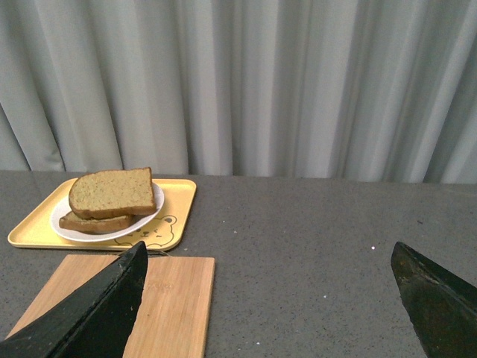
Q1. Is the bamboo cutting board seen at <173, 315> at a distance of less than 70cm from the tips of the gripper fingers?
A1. yes

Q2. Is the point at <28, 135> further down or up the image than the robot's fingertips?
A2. up

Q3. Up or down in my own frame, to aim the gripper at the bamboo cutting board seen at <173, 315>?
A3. down

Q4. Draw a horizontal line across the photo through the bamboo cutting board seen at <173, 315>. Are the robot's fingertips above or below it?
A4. above

